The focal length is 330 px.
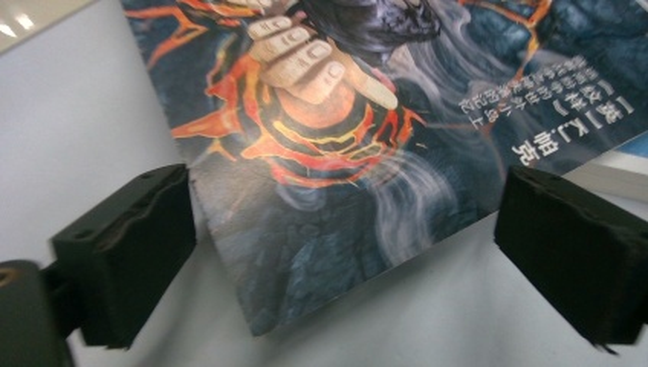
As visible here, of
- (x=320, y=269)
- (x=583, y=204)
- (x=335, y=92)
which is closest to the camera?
(x=583, y=204)

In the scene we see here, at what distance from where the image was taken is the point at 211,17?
0.121m

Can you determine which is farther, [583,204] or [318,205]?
[318,205]

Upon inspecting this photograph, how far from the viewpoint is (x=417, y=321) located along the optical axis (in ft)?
0.349

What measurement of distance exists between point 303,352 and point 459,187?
0.070 m

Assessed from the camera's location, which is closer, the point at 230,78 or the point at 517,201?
the point at 517,201

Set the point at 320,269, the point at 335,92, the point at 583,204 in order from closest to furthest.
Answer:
the point at 583,204 < the point at 320,269 < the point at 335,92

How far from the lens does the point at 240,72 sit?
0.111 meters

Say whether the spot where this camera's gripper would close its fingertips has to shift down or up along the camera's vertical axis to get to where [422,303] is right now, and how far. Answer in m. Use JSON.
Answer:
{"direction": "down", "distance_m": 0.032}

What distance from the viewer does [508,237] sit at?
0.088 metres

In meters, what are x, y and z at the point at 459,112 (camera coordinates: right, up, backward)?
(0.048, 0.025, -0.116)

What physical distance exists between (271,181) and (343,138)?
0.087ft

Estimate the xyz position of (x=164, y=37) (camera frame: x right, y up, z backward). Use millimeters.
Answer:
(-56, 52, -117)

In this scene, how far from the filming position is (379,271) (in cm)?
9.8

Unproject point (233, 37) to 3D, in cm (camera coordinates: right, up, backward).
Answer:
(-3.2, 5.2, -11.7)

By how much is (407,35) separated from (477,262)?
88 millimetres

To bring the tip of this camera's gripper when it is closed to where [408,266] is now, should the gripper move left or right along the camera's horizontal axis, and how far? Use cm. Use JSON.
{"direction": "right", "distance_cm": 2.0}

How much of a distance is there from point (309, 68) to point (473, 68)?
6.3 centimetres

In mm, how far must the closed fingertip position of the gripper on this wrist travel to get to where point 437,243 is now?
34

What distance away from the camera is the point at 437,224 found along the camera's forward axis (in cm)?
10.1

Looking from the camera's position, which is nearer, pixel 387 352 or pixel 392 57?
pixel 387 352

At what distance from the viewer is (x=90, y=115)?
0.394 ft

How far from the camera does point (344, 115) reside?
10.9 cm

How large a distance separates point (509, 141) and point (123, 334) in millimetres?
122

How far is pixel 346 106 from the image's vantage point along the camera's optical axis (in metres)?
0.111

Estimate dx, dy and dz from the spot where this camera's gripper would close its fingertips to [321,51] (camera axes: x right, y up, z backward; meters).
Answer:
(-0.010, 0.055, -0.006)

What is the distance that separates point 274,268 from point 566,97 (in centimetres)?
12.4
